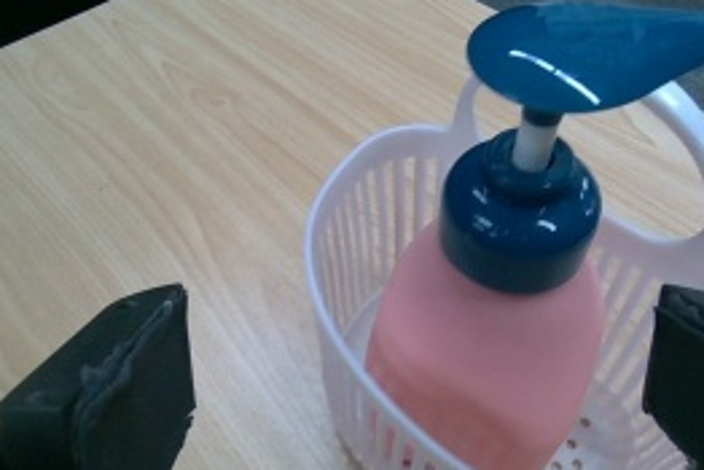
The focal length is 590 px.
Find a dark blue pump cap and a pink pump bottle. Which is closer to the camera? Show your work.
Dark blue pump cap: pixel (568, 57), depth ~ 10.1 cm
Pink pump bottle: pixel (485, 342), depth ~ 15.0 cm
Depths: 10.1 < 15.0
Closer to the camera: dark blue pump cap
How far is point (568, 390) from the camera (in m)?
0.158
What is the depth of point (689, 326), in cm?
8.4
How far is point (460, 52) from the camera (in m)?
0.390
